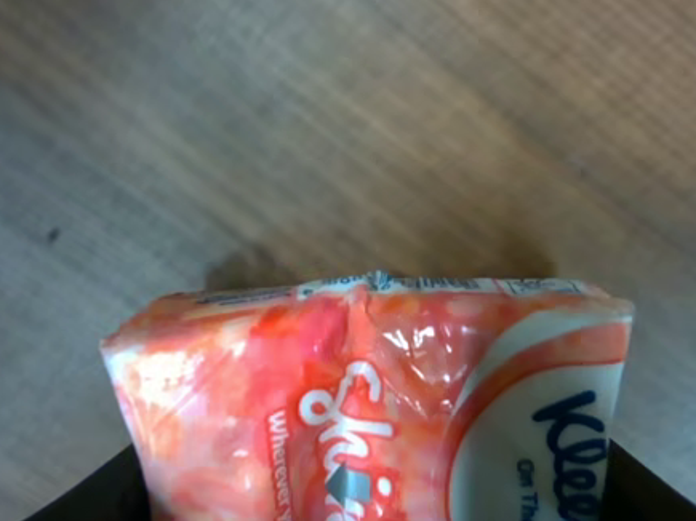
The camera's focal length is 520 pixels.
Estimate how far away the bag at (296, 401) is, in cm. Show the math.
Real size ≈ 6.3 cm
Endpoints: (119, 401), (615, 401)
Size in pixels = 615 - 119 = 496 px
Distance from the camera = focal length * real size / size in pixels = 520 * 6.3 / 496 = 6.6 cm
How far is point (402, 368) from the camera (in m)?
0.066
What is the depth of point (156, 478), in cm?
6.8
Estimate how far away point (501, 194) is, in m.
0.092
